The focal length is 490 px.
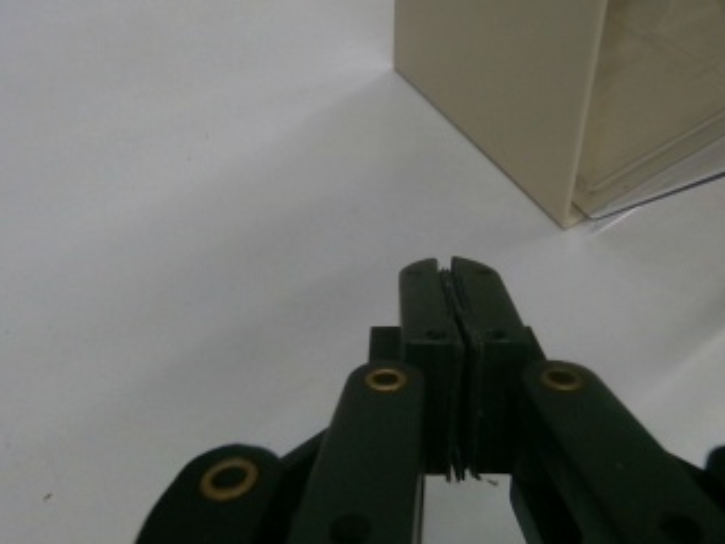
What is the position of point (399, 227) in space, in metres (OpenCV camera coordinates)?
(0.015, -0.018, 0.197)

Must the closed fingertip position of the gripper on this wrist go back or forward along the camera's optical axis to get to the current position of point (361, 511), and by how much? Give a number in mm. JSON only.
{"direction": "back", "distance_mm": 62}

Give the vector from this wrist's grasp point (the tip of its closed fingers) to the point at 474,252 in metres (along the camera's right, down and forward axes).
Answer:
(0.027, -0.015, 0.078)

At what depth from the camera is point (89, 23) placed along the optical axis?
0.277 metres

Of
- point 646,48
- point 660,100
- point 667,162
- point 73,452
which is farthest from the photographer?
point 646,48

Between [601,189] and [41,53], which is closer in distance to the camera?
[601,189]

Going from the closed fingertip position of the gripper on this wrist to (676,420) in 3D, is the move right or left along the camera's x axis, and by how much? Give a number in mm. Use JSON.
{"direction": "right", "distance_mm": 85}

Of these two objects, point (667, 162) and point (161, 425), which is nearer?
point (161, 425)

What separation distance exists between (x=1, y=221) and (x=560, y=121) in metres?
0.219

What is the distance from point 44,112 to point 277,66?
4.36 inches

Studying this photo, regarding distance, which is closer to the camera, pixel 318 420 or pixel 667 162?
pixel 318 420

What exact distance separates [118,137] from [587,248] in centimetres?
21.0

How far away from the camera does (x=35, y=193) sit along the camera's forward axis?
21.2cm

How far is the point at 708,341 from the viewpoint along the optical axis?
0.548 feet

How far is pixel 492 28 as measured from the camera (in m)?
0.177

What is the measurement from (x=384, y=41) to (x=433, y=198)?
0.371ft

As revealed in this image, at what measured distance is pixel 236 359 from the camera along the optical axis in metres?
0.169

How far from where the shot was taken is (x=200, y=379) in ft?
0.543

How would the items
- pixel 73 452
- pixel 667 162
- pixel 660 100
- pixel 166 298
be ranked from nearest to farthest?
pixel 73 452
pixel 166 298
pixel 667 162
pixel 660 100

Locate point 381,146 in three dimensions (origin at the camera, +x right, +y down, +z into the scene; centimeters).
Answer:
(0.9, -5.7, 22.3)

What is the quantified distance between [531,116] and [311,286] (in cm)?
10.4

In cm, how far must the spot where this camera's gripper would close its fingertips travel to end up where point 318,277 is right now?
8.1

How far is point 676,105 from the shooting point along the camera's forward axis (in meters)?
0.230

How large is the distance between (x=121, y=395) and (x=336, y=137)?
0.136 meters

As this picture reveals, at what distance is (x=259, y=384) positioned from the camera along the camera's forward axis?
0.164 m

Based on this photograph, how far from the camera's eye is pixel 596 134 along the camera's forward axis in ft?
0.717

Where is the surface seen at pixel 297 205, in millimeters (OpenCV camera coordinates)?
(-26, -28, 205)
